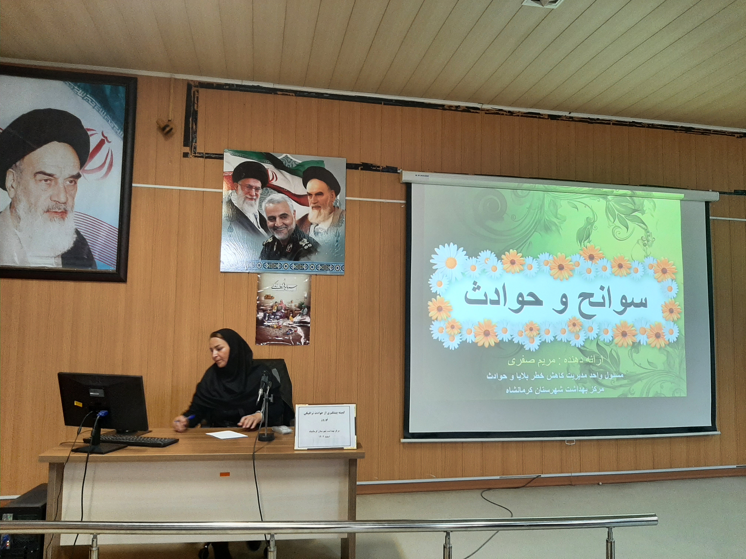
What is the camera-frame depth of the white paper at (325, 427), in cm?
284.1
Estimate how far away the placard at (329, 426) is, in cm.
284.1
